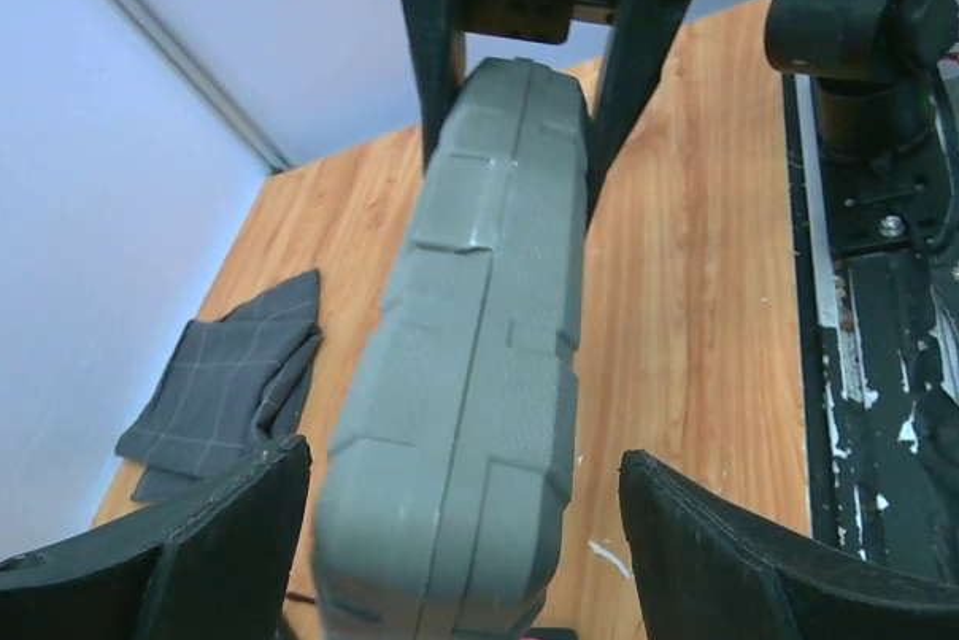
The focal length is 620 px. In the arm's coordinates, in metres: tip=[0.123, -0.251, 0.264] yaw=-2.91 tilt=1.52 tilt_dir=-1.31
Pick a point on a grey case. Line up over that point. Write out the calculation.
Grey case: at (439, 516)
Where the gripper would land: (460, 455)
Gap right in the picture ≈ 0.013 m, ignoring height (the point only appears left of the landing spot because of the viewpoint)
Gap up in the picture ≈ -0.030 m
Picture right, in the arm's axes = (cos(yaw), sin(yaw)) = (cos(-2.91), sin(-2.91)) = (-0.973, -0.230)
Picture up, in the arm's axes = (-sin(yaw), cos(yaw)) = (0.230, -0.973)
Move = gap right * picture right + gap up * picture up = 0.013 * (-0.973, -0.230) + (-0.030) * (0.230, -0.973) = (-0.020, 0.026) m
Goal = tip + move = (0.123, -0.251) + (-0.020, 0.026) = (0.103, -0.225) m
Distance to move = sqrt((-0.020)^2 + 0.026^2) = 0.033 m
Lined up before moving (within 0.02 m)? 0.033 >= 0.02, so no
